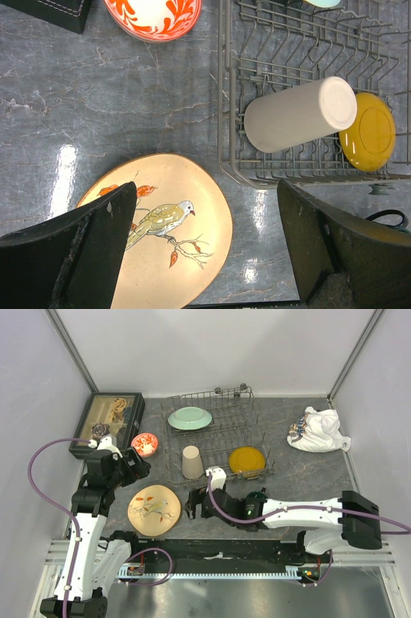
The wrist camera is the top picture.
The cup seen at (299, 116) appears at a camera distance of 289 mm.
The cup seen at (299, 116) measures 68 mm across.
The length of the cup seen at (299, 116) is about 146 mm.
